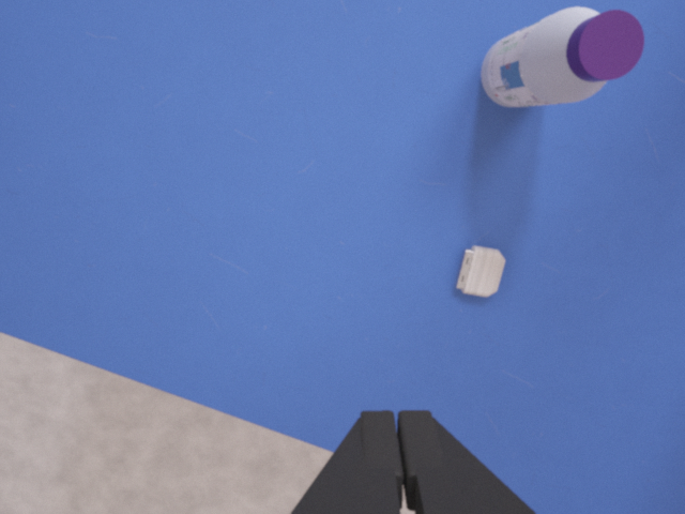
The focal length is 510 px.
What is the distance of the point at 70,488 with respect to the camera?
1.231 metres

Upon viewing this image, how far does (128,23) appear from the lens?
0.339 m

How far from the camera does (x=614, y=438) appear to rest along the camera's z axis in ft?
1.412

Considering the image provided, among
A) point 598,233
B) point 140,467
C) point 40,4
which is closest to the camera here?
point 40,4

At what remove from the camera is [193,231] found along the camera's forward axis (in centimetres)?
37.7

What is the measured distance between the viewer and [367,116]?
0.358 m

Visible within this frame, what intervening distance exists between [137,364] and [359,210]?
8.43 inches

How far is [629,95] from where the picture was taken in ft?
1.176

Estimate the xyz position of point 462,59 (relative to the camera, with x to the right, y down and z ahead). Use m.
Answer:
(0.083, -0.136, 0.350)

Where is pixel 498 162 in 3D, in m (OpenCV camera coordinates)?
(0.113, -0.069, 0.368)

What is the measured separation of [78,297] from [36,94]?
14.8 centimetres

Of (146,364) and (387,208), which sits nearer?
(387,208)

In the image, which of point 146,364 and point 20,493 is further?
point 20,493

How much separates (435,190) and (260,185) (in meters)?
0.128

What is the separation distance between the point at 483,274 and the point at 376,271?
8.0 cm

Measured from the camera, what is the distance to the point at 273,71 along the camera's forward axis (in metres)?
0.349

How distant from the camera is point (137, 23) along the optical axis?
0.339m
